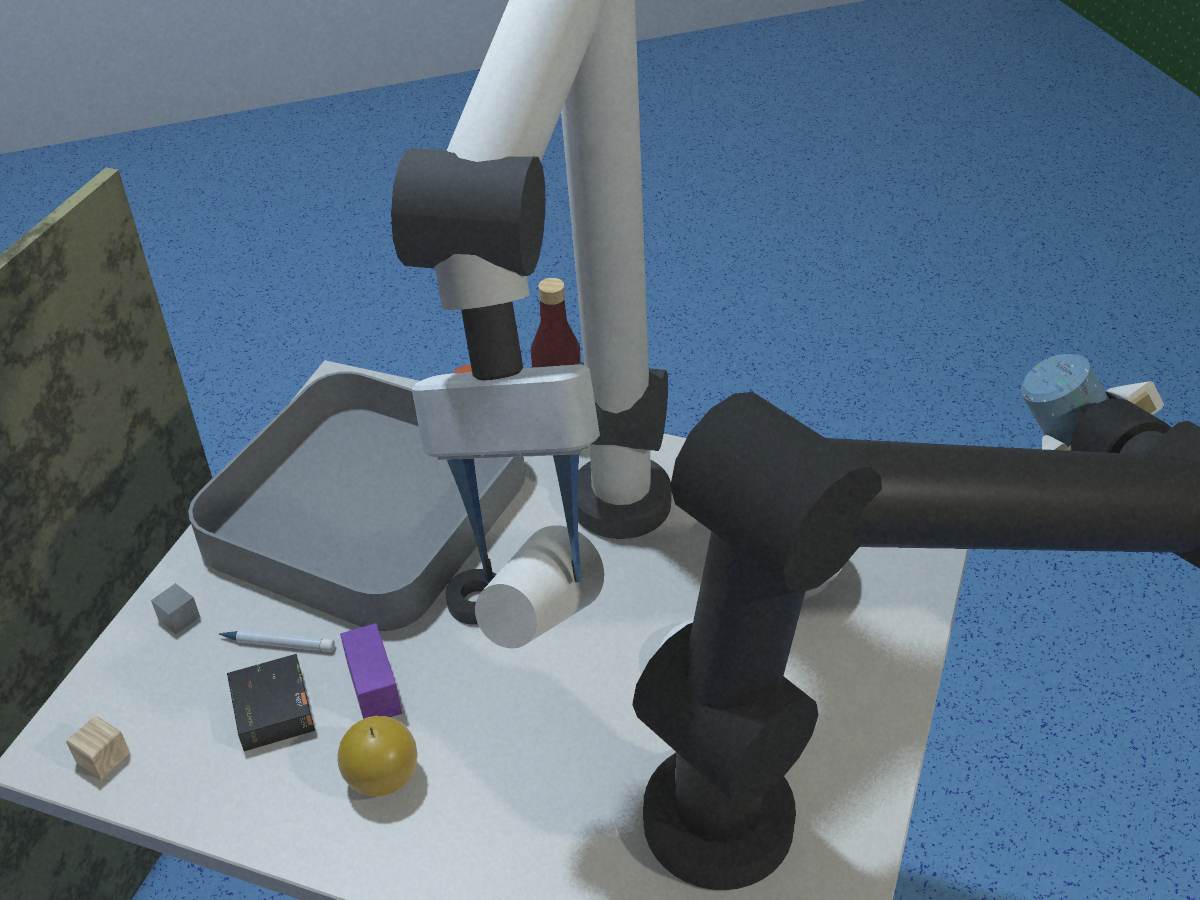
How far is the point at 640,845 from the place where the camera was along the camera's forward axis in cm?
127.0

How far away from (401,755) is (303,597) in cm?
28.7

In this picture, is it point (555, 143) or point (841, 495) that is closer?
point (841, 495)

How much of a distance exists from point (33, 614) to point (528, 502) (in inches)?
27.74

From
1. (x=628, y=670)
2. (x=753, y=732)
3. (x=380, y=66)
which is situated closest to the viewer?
(x=753, y=732)

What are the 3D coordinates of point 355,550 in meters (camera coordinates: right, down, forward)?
(-0.286, 0.118, 1.565)

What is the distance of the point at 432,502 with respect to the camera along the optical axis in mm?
1621

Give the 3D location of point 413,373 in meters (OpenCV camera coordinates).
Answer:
(-0.440, -0.180, 3.156)

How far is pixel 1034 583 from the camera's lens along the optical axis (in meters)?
2.615

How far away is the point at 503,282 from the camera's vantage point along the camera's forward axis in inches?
40.11

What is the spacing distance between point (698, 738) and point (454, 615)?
44.4cm

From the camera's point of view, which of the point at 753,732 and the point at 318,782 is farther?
the point at 318,782

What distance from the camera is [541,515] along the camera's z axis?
160.4cm

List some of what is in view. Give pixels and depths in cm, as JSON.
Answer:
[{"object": "cup", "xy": [538, 588], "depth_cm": 106.2}, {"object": "marker", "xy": [281, 640], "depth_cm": 145.5}]

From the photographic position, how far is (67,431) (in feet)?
5.805

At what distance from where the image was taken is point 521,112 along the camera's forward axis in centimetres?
101.1

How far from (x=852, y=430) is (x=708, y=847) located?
1841mm

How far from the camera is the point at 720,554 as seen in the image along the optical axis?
1.038 m
